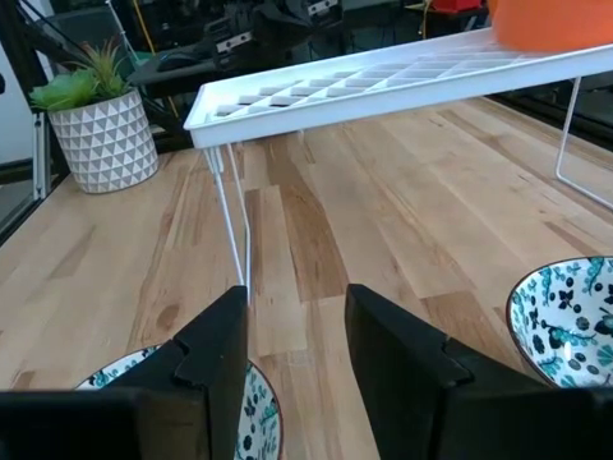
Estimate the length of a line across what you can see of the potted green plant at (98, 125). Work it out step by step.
Actual span ≈ 17.5 cm
Opposite edges: (73, 72), (126, 185)
Span in the image = √((126 - 73)² + (185 - 72)²) = 125 px
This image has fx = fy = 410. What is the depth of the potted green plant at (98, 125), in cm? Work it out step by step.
Depth = focal length × actual span / span in the image = 410 × 17.5 / 125 = 57.4 cm
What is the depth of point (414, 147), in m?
0.555
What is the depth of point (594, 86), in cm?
313.5
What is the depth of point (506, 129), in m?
0.551
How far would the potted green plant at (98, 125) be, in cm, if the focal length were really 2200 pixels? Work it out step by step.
Depth = focal length × actual span / span in the image = 2200 × 17.5 / 125 = 308.0 cm
